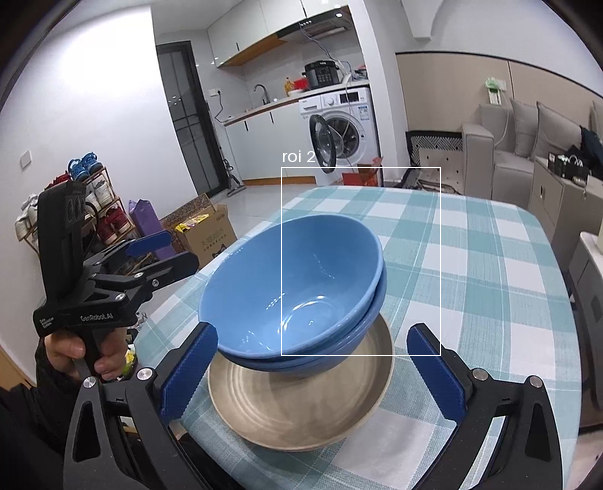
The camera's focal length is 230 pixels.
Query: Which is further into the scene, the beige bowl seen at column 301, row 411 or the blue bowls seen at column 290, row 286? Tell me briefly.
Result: The blue bowls is the farther one.
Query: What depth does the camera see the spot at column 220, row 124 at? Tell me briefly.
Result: 2261 mm, roughly.
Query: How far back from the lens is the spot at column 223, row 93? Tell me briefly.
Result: 2116 mm, roughly.
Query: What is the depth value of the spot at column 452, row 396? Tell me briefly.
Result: It's roughly 62 mm from the lens.
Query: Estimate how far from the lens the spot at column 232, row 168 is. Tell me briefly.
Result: It's about 2492 mm away.
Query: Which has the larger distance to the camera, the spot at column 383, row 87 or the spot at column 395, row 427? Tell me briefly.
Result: The spot at column 383, row 87 is further.
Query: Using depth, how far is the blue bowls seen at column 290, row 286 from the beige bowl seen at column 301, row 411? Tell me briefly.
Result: They're about 137 mm apart.
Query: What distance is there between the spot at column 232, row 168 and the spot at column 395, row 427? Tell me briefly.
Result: About 2843 mm.
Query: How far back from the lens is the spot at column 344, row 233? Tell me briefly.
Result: It's about 223 mm away.
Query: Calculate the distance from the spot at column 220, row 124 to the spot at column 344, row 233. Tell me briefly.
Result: roughly 2835 mm
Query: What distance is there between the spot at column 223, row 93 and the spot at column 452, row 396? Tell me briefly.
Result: About 3150 mm, straight-line.
